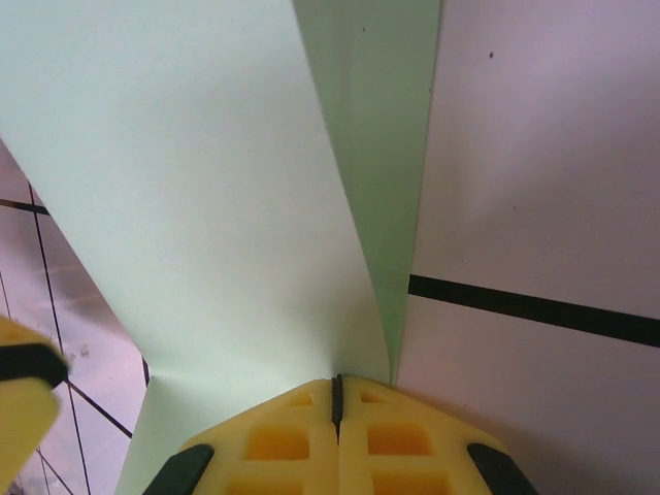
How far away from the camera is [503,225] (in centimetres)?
6.5

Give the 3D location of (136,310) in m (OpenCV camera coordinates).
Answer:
(-0.070, 0.021, 0.147)

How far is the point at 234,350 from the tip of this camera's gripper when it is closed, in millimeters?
38

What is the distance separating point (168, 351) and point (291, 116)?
98mm

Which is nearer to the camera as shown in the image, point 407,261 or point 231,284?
point 407,261

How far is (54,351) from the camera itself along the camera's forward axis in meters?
0.133

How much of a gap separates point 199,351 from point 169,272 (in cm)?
2.6

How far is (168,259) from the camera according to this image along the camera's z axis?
0.405ft

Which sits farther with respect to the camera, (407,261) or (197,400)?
(197,400)

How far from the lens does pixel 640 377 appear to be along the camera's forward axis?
5.7cm

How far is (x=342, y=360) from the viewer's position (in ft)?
0.302

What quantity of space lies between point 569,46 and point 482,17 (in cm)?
1.4

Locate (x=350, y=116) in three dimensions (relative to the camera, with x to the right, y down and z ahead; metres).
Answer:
(0.004, -0.025, 0.075)

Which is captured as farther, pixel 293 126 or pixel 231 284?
pixel 231 284

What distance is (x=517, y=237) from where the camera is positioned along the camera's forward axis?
0.064 metres

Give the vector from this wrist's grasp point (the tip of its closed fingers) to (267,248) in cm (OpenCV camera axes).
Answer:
(-1.7, -3.5, 0.2)

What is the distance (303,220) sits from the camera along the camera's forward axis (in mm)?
87

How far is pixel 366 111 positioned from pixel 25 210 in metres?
0.226

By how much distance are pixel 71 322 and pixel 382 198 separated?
0.654 feet

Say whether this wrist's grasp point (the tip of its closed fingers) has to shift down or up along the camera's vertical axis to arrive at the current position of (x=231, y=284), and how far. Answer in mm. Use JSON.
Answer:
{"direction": "up", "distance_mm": 26}

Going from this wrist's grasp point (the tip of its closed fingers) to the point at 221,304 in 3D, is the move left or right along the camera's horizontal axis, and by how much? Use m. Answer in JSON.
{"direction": "left", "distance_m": 0.032}

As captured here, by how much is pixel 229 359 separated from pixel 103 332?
0.097 m

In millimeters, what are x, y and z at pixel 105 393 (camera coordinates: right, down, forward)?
(-109, 69, 197)

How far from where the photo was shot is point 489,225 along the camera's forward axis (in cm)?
6.7

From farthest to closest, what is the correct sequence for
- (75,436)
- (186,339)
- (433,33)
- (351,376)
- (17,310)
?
(17,310)
(75,436)
(186,339)
(351,376)
(433,33)

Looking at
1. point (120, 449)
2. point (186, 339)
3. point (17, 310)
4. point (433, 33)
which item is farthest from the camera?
point (17, 310)

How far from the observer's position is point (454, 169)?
0.224ft
